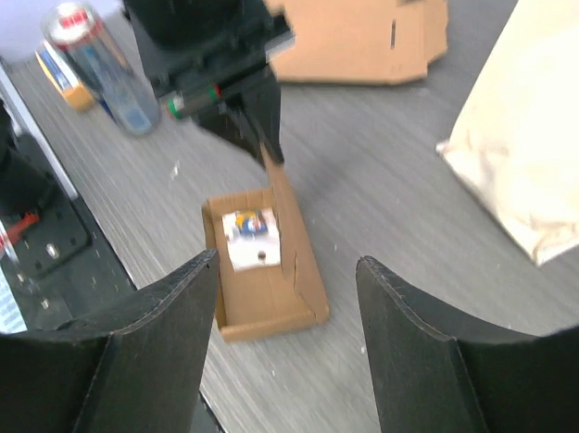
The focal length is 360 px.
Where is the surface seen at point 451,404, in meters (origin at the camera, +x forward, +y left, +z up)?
(0.064, -0.029, -0.034)

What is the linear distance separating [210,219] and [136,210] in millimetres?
96

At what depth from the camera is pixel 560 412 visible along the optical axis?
0.041 meters

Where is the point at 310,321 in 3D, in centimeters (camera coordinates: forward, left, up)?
(29.1, -1.7, -8.4)

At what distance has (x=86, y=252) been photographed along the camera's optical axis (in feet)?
1.223

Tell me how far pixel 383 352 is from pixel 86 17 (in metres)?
0.379

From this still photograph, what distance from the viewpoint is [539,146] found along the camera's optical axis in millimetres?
272

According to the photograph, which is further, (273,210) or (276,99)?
(273,210)

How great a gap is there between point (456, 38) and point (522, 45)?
20.6cm

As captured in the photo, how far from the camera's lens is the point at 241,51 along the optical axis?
0.604 feet

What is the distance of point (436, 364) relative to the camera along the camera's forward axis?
6.7cm

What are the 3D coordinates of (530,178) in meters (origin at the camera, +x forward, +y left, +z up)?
(0.287, -0.193, 0.031)

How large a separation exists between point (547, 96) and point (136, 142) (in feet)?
1.329

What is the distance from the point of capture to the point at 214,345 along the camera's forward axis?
0.319 meters

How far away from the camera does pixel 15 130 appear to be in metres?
0.461

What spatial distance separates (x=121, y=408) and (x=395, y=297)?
67 millimetres

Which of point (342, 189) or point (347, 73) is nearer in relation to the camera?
point (342, 189)

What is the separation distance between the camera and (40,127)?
46.1 cm

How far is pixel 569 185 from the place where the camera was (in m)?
0.267

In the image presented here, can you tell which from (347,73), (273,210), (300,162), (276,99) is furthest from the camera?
(347,73)

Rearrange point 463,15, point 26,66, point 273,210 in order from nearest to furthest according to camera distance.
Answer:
point 273,210
point 463,15
point 26,66

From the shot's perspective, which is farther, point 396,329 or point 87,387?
point 396,329

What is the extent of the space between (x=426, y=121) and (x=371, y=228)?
0.142m
